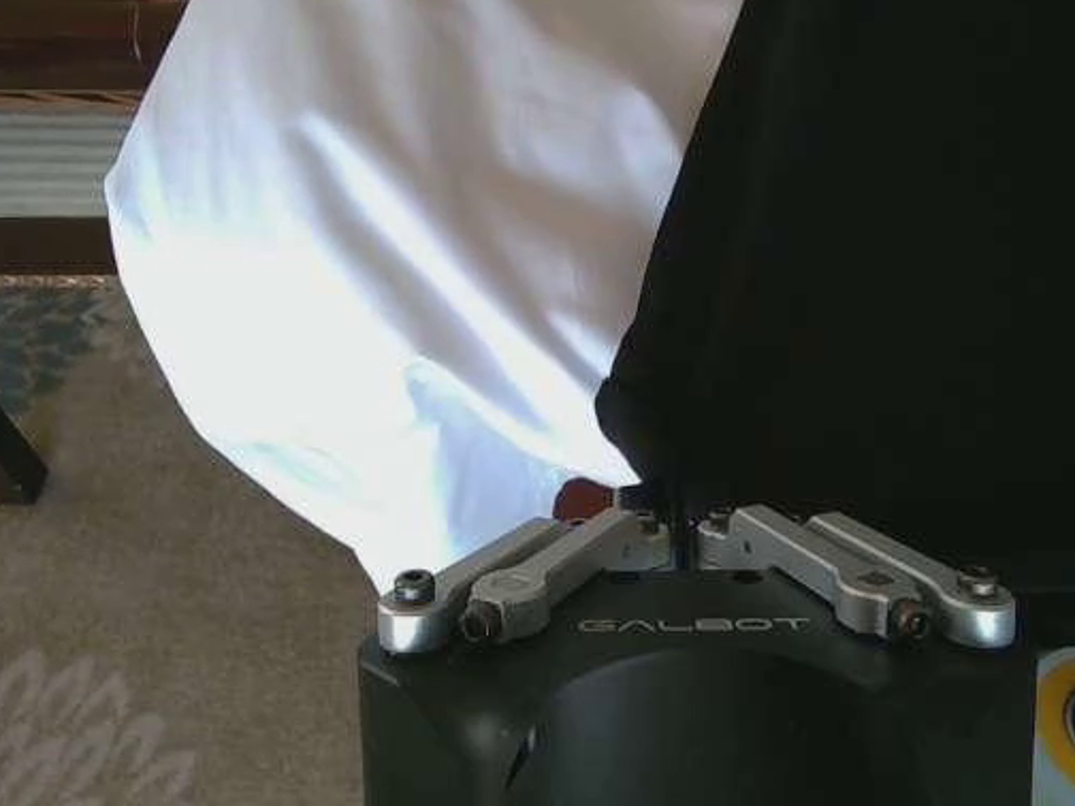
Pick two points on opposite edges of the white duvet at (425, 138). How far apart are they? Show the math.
Physical span ≈ 17.5 cm
Endpoints: (164, 64), (662, 207)
Span in pixels = √((662 − 164)² + (207 − 64)²) = 518 px
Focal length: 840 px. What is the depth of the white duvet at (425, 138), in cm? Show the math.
Distance from the camera = focal length × physical span ÷ span in pixels = 840 × 17.5 ÷ 518 = 28.4 cm
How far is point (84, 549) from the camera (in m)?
0.817
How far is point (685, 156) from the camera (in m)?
0.282
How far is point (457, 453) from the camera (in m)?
0.274
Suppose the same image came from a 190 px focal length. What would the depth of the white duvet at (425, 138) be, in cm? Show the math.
Distance from the camera = focal length × physical span ÷ span in pixels = 190 × 17.5 ÷ 518 = 6.4 cm
